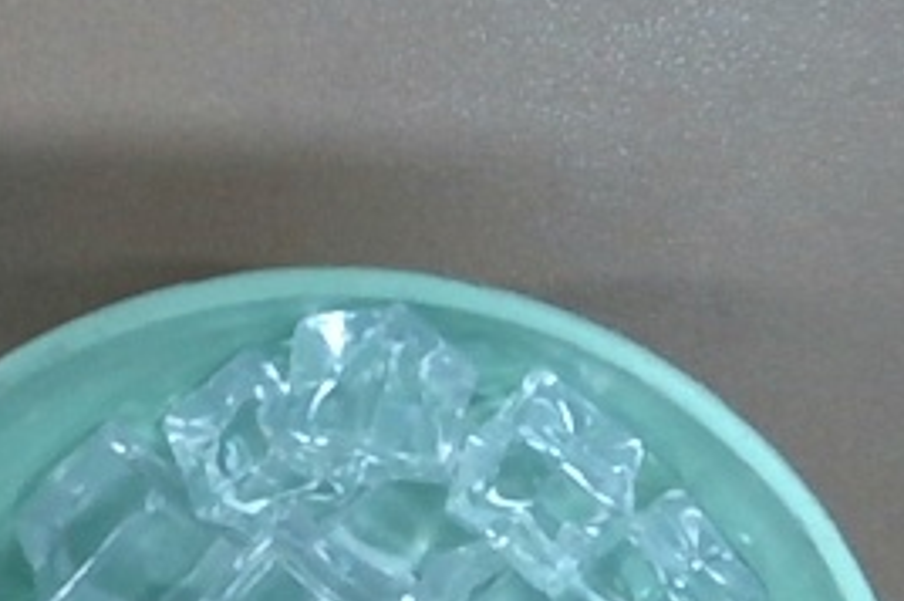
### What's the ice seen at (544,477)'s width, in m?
Close to 0.020 m.

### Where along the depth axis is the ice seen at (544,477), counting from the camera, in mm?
Maybe 162 mm.

